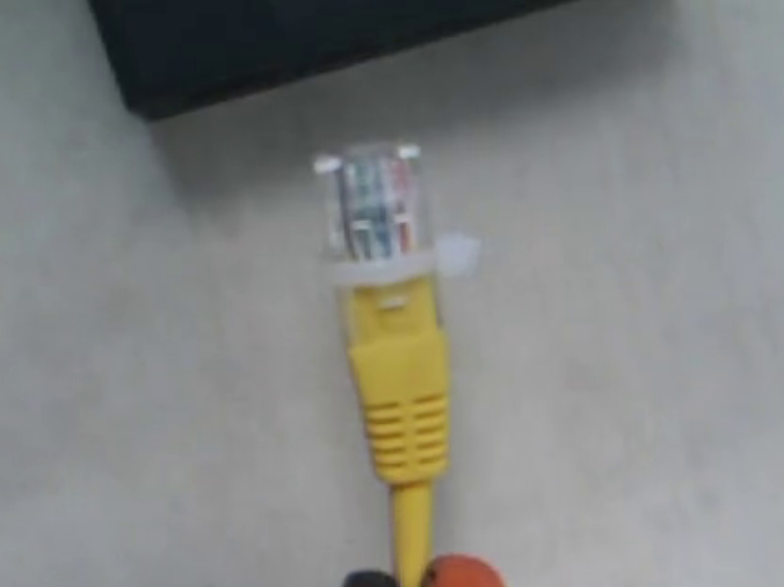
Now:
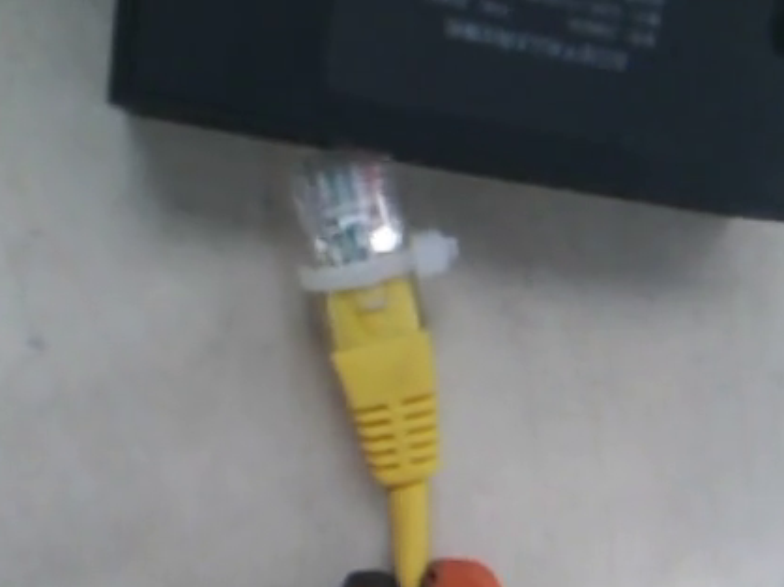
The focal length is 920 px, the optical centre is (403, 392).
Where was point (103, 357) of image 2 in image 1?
[20, 250]
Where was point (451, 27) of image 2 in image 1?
out of view
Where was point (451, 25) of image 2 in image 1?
out of view
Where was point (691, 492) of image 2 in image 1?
[579, 353]
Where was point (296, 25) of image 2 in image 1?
out of view
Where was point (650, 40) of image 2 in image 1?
out of view
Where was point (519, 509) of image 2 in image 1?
hidden
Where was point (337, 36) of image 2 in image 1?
out of view
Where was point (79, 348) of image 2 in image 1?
out of view
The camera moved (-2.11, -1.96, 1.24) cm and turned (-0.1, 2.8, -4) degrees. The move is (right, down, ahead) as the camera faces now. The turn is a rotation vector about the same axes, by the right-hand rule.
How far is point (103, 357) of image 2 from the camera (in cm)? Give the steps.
Same point in image 1: (20, 250)
Lens distortion: small
Without the rotation = (20, 250) rotated by (0.1, -2.8, 4) degrees = (-23, 217)
Disparity in y = 217 - 357 = -140 px
Pixels from centre = 217 - 392 = -175 px
Depth = (focal length · move down - pixels from centre · move ahead) / disparity = (920 · (-1.96) - (-175) · 1.24) / (-140) = (-1803.2 - (-217)) / (-140) = -1586.2 / (-140) = 11.3 cm
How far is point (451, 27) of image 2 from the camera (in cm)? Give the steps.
Same point in image 1: out of view, so can't triangulate
Estimated depth ≈ 9.1 cm
